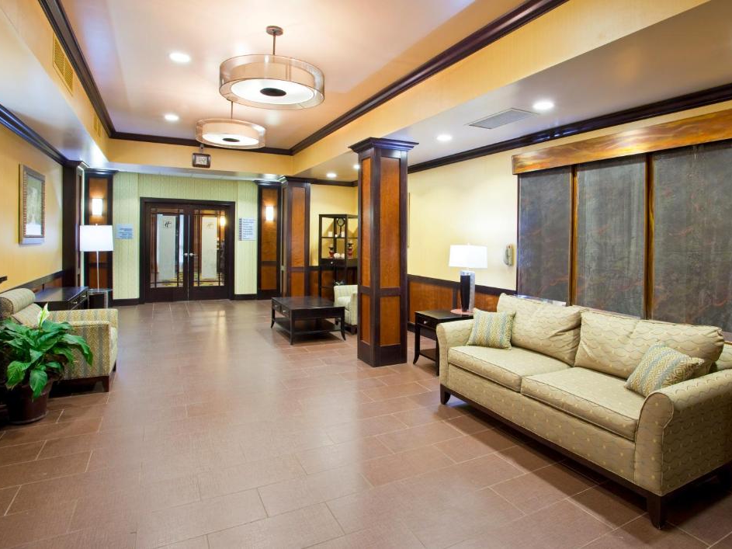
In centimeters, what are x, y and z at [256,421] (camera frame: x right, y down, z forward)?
(-88, 119, 366)

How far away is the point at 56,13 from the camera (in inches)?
129

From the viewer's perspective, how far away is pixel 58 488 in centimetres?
266

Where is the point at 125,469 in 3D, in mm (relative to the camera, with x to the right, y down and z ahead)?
(-1519, 1231, 2880)

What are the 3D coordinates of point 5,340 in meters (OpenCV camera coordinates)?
(-2.79, 0.51, 3.55)

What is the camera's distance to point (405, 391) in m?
4.39

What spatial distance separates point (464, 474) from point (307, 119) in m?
5.14

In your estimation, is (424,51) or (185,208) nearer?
(424,51)

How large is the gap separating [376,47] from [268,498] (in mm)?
3536

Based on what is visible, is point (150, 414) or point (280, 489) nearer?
point (280, 489)

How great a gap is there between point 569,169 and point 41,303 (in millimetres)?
5710

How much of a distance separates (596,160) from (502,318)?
1.72 meters

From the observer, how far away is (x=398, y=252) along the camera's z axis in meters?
5.40

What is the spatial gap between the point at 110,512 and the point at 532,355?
3.09 m

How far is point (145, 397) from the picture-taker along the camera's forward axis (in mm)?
4202

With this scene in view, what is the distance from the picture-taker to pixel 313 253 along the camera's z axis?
31.6 ft

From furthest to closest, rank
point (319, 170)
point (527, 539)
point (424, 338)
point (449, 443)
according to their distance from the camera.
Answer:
1. point (319, 170)
2. point (424, 338)
3. point (449, 443)
4. point (527, 539)

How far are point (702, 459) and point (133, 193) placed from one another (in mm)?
10083

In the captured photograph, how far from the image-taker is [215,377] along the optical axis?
4.80 metres

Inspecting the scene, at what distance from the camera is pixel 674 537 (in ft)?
7.30

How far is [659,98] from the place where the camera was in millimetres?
3561

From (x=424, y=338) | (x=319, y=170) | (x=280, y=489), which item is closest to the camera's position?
(x=280, y=489)

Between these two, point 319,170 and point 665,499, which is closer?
point 665,499
